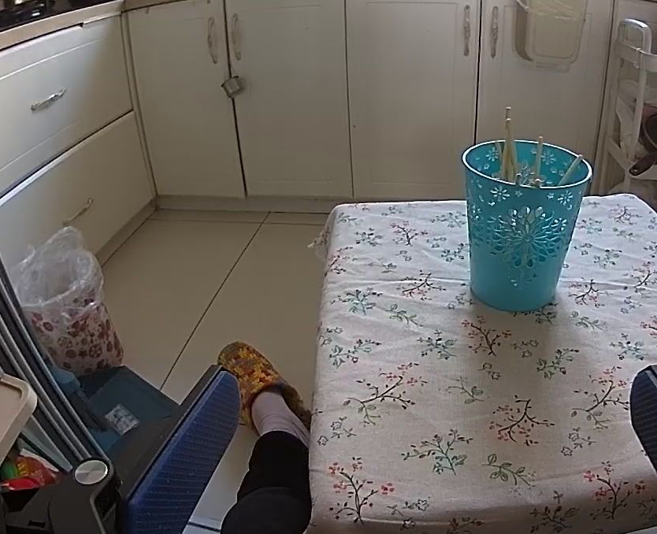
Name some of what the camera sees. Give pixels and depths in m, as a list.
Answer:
- teal holder [527,229]: 0.437 m
- tabletop [515,416]: 0.384 m

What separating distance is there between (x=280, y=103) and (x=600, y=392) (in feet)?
4.09

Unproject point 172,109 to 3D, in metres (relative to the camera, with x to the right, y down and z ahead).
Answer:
(-0.528, -0.498, 1.479)

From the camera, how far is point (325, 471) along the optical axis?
0.36 metres

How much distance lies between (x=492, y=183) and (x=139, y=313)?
1.10 meters

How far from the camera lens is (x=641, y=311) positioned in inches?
18.40

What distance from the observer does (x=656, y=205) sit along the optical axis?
1068 mm

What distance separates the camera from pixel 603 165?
1212 millimetres

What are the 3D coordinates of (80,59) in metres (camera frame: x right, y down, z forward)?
(-0.753, -0.568, 1.190)

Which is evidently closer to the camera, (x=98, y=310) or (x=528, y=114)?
(x=98, y=310)

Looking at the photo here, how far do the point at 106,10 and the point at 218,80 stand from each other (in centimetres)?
44.6

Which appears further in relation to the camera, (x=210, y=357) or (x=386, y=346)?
(x=210, y=357)

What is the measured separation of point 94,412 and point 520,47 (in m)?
1.25

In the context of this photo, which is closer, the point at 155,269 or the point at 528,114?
the point at 528,114

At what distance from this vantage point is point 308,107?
1.39 metres

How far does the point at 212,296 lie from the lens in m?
1.30

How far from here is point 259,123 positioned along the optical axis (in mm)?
1450

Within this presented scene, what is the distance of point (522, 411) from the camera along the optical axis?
38.8cm
